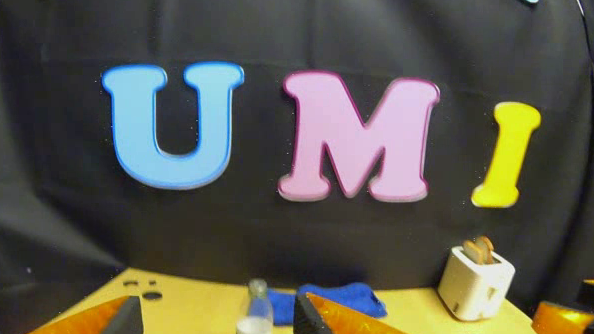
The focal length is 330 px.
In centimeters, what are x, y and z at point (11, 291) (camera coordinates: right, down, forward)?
(-82.7, 46.8, 61.4)

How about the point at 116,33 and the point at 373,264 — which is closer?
the point at 116,33

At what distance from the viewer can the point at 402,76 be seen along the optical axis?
2.473 ft

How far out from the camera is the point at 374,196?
0.813 metres

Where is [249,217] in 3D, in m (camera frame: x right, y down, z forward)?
(-0.118, 0.148, 0.806)

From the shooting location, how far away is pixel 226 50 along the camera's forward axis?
2.335 feet

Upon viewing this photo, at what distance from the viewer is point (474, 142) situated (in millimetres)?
794

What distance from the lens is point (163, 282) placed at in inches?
31.58

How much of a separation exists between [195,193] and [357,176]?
16.27 inches

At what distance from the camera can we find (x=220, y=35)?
0.702 m

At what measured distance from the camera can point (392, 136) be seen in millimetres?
780

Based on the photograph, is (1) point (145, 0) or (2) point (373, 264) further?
(2) point (373, 264)

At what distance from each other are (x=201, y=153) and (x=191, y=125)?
0.083 metres

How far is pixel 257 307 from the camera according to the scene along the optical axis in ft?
1.597

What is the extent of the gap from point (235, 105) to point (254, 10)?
0.910 feet

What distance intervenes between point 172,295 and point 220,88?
0.625 meters
